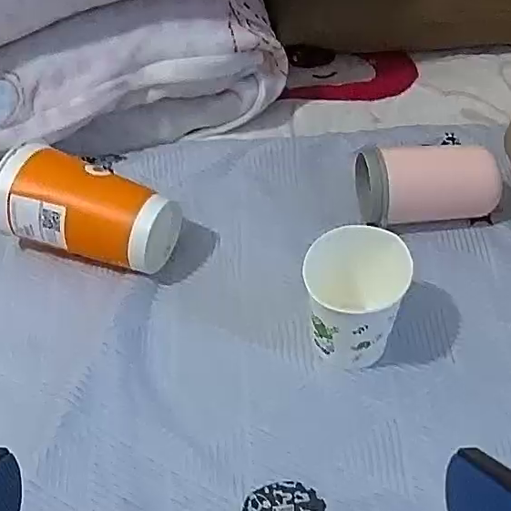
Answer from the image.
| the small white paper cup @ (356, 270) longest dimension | 0.094m |
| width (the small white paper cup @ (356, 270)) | 0.058m |
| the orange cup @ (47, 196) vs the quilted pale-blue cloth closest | the quilted pale-blue cloth |
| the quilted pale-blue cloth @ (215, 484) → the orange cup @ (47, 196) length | 0.240m |
